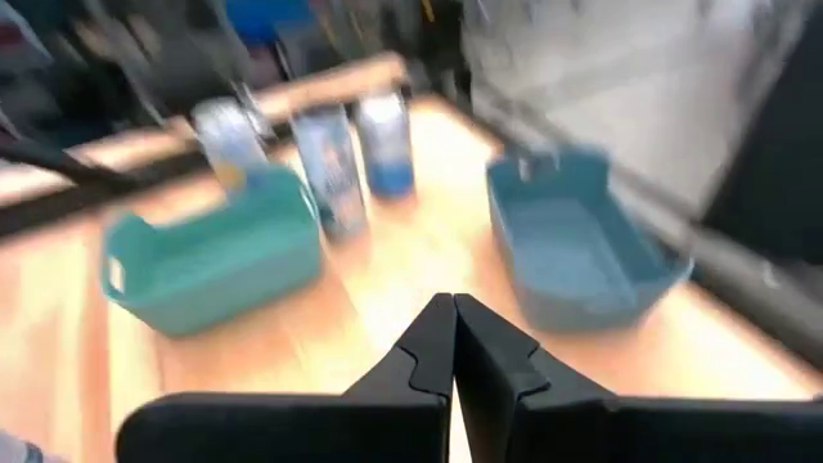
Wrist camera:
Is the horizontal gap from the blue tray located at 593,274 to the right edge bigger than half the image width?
no

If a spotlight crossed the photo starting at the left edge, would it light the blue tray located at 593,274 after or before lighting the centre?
after

